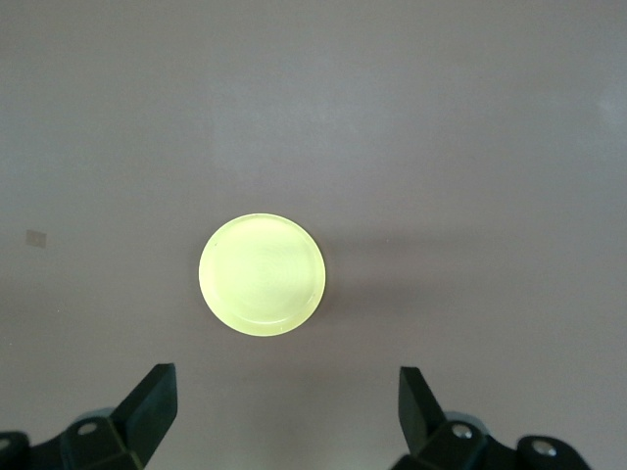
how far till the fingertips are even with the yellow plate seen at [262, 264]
Looking down the gripper's axis, the fingertips are behind the yellow plate seen at [262, 264] by 40 cm.
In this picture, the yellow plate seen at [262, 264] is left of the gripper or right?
Aligning the TCP with the yellow plate seen at [262, 264] requires a shift to the left.
